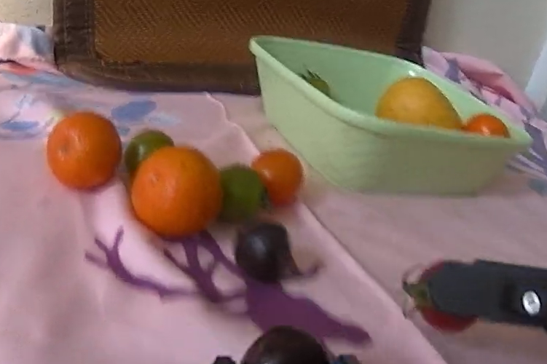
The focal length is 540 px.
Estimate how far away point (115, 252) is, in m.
0.221
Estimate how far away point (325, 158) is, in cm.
32.3
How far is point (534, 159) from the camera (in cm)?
50.1
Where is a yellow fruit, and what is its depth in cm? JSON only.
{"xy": [411, 99], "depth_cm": 35.1}
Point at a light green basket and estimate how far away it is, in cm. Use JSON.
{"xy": [355, 148], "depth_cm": 30.3}
